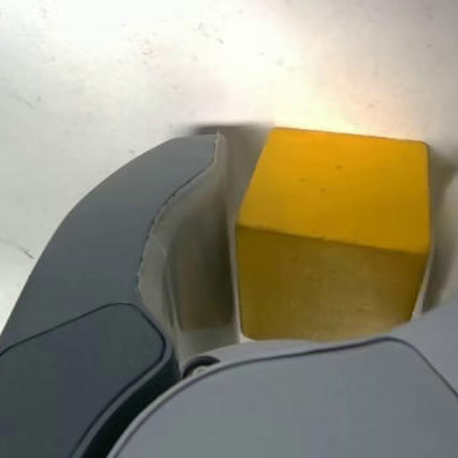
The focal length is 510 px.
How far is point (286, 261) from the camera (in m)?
0.110
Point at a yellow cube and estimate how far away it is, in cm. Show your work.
Position in the image: (333, 226)
Endpoints: (236, 232), (428, 237)
Size in the image = √((428 − 236)² + (237 − 232)²) = 192 px
True size ≈ 3.9 cm
Depth = focal length × true size ÷ size in the image = 510 × 3.9 ÷ 192 = 10.4 cm
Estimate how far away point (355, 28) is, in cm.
11.5
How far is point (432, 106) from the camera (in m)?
0.122
